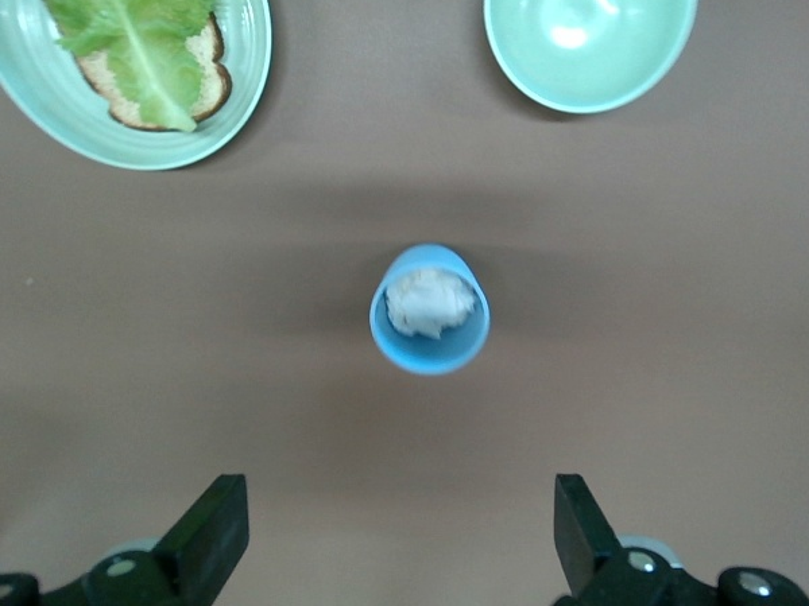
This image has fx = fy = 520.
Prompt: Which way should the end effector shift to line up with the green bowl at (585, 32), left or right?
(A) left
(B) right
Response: B

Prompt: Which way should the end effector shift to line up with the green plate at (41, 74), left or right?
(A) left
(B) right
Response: A

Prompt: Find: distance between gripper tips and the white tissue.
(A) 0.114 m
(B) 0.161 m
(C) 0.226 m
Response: C

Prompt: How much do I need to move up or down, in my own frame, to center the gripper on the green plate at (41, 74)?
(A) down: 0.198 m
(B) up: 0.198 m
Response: B

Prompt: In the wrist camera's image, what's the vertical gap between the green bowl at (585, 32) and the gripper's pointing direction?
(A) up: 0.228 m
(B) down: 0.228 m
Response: A

